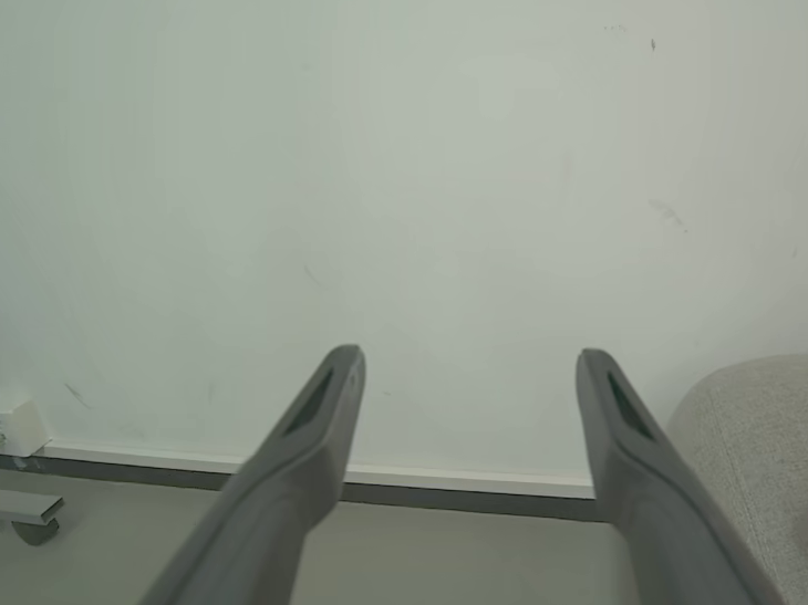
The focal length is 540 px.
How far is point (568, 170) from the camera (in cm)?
55.4
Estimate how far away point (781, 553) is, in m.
0.290
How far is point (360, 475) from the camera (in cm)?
78.8
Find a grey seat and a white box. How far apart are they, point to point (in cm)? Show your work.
Grey seat: pixel (767, 423), depth ≈ 37.9 cm
White box: pixel (9, 417), depth ≈ 84.9 cm
Gap in the image plane ≈ 95.6 cm
Depth gap = 84.9 - 37.9 = 47.0 cm
Straight-line distance = sqrt(gap in the image plane^2 + depth gap^2) = sqrt(95.6^2 + 47.0^2) = 106.5 cm
